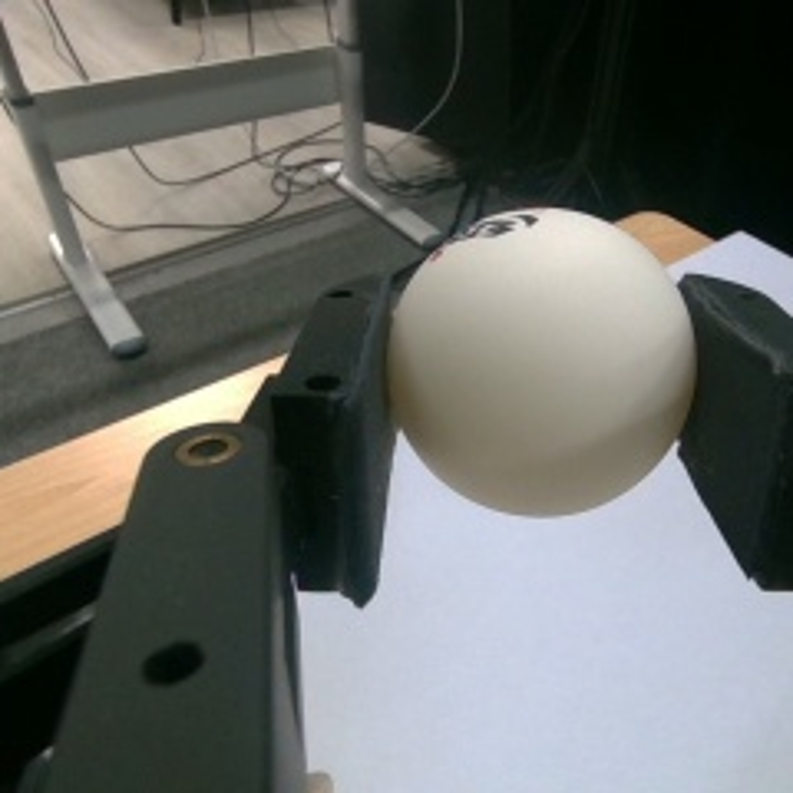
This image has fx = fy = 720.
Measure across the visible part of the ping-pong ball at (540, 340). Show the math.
Physical size ≈ 4.5 cm
Edges: (540, 209), (540, 513)
Size in pixels = 513 - 209 = 304 px
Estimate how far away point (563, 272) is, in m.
0.099
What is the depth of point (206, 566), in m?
0.060
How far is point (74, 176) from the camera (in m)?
2.097
